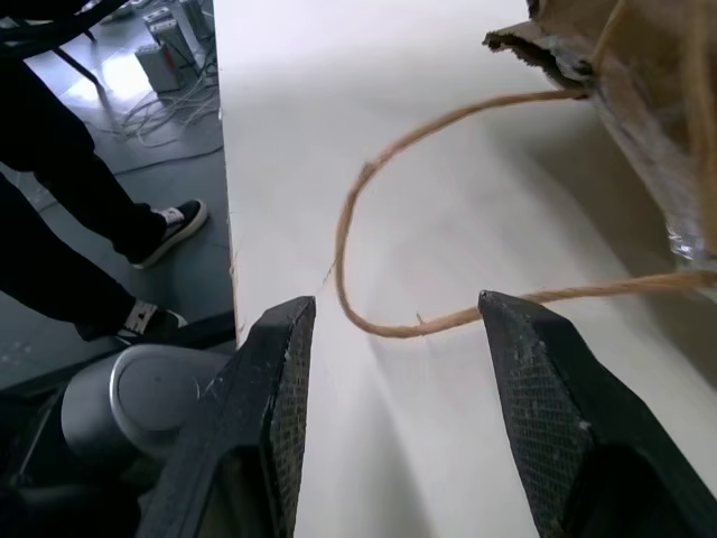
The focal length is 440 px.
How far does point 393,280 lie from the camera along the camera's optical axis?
0.174m

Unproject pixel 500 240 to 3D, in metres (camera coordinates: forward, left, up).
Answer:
(0.178, -0.059, 0.012)

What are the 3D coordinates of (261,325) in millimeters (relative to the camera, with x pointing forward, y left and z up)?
(81, 17, -10)

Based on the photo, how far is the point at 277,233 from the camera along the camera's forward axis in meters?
0.206

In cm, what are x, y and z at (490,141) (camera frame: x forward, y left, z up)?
(21.0, -6.5, 6.1)

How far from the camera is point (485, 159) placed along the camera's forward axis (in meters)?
0.205

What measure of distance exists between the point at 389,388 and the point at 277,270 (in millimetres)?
73

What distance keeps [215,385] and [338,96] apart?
0.757 feet

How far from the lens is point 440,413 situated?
5.61 inches

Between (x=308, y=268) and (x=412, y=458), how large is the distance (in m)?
0.087

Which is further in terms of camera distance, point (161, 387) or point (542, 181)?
point (161, 387)

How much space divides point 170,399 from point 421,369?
0.760 ft

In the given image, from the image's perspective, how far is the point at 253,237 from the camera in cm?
20.8

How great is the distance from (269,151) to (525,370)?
0.663ft

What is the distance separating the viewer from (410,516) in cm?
12.6

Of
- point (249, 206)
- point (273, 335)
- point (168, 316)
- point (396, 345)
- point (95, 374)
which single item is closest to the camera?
point (273, 335)

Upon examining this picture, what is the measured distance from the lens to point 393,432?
5.57 inches

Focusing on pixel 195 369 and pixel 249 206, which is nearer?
pixel 249 206

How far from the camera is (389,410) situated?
0.146 m

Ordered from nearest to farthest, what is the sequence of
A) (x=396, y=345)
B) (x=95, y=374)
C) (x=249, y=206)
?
1. (x=396, y=345)
2. (x=249, y=206)
3. (x=95, y=374)

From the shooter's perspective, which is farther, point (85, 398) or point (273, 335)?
point (85, 398)

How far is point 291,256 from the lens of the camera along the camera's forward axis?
195mm
